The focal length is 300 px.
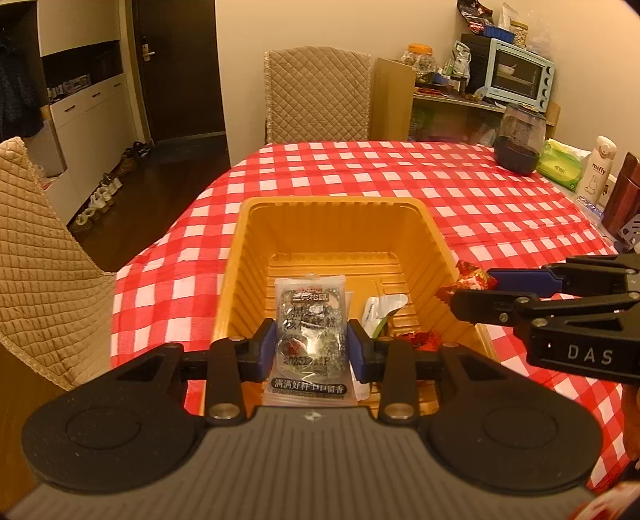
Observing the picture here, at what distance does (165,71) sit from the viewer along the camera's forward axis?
230.0cm

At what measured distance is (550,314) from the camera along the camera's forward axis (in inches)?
3.93

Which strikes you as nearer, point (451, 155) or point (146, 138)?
point (451, 155)

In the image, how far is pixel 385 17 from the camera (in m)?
1.036

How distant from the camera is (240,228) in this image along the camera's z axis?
0.297 m

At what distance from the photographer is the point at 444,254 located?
0.272 m

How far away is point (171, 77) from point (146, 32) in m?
0.613

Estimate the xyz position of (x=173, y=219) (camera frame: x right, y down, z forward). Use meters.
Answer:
(-0.858, -0.201, 1.701)

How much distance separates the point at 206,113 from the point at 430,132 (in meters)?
2.234

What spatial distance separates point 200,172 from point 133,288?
6.880 ft

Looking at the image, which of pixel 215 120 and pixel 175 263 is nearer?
pixel 175 263

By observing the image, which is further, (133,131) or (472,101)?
(133,131)

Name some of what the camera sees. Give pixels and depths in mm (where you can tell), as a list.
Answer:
- red checked tablecloth (360, 168): 542 mm
- green-and-white wrapper (378, 310): 267 mm
- clear silver packet (311, 320)
- yellow tray (236, 256): 266 mm

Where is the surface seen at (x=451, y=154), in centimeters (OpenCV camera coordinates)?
(33.3, -23.4, 63.0)

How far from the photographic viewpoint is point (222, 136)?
2.770 m

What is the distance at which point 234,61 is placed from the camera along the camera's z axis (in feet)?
3.693

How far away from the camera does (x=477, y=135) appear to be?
1299 mm

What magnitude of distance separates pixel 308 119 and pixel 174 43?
2.211 meters
